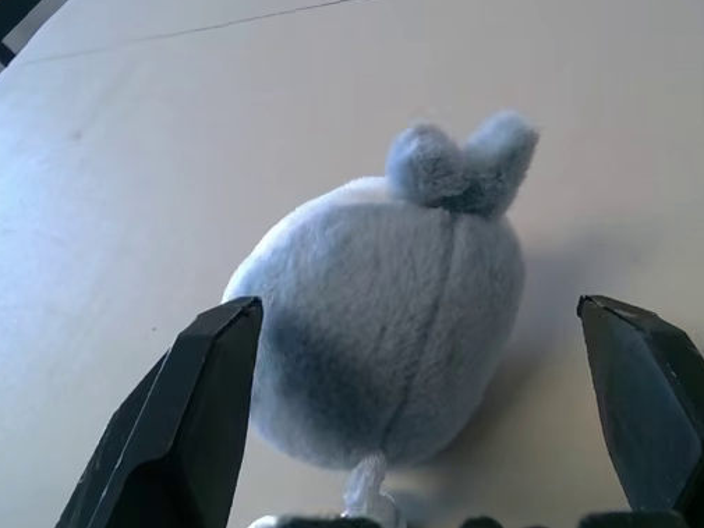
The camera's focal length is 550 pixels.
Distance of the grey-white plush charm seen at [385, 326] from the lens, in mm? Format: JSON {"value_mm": 129}
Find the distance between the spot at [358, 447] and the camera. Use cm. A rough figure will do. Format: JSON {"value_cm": 14}
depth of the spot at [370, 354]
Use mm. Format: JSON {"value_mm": 130}
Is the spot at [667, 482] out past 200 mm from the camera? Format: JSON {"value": false}
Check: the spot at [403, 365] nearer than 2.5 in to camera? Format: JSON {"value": false}
